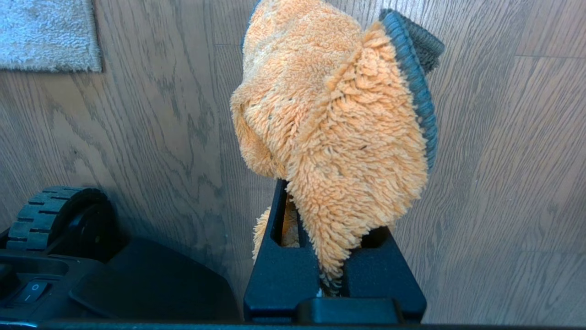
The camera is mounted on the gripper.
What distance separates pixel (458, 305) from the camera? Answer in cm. Estimated at 57.1 cm.
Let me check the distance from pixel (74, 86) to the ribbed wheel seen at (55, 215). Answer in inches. Around 6.9 in.
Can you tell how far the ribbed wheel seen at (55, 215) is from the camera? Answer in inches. Estimated at 14.8 in.
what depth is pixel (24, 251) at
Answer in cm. The camera is 34.9 cm from pixel (24, 251).
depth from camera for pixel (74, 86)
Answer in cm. 40.6 cm or so.
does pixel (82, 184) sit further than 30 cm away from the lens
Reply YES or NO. YES
